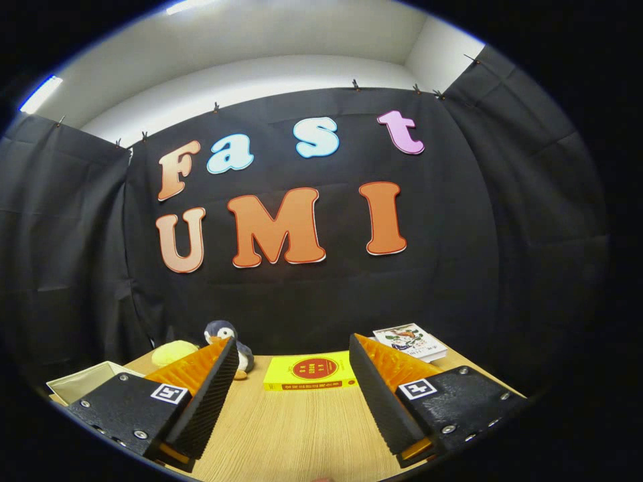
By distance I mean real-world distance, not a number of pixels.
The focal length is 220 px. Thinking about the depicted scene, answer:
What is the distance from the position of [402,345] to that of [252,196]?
0.774 meters

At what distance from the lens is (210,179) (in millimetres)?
835

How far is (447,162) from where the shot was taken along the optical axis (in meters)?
0.768

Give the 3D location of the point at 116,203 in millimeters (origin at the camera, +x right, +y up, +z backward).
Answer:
(-1169, 273, -840)

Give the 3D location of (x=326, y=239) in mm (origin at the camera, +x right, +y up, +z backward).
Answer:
(19, 4, -788)

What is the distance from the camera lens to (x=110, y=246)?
769 millimetres

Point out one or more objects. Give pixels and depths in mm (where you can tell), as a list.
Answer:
- fine straight grain (291, 428)
- colourful illustrated cover (411, 341): 516 mm
- soft pale yellow rounded toy (173, 351): 468 mm
- small square black-and-white marker (168, 393): 52 mm

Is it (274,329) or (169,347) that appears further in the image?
(274,329)

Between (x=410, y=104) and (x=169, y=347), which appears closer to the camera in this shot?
(x=169, y=347)

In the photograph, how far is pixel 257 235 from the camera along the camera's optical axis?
0.799 m

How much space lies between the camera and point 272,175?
0.805 meters

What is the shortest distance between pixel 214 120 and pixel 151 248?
82.8 centimetres

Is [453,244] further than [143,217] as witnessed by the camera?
No

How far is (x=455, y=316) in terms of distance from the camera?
758mm

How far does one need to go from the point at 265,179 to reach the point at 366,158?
0.404m

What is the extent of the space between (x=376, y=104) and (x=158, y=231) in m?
1.246

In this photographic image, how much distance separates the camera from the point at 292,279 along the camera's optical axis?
0.793m

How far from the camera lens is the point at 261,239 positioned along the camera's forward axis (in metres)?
0.798
